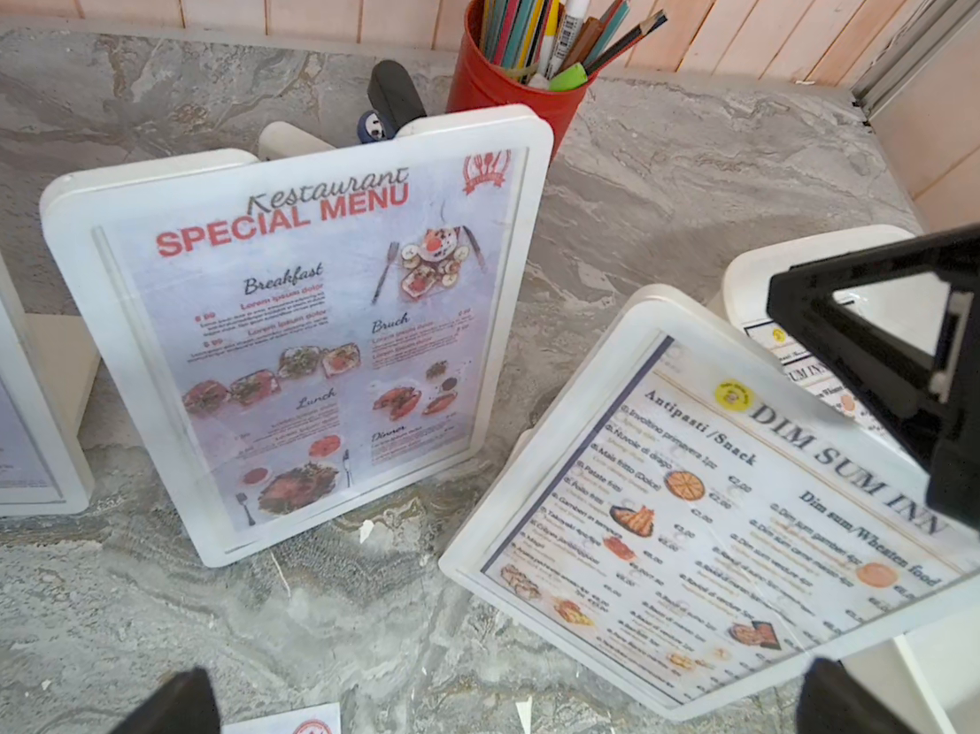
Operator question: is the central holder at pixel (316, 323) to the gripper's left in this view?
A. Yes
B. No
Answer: A
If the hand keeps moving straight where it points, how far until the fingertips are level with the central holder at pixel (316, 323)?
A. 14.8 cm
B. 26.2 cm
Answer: A
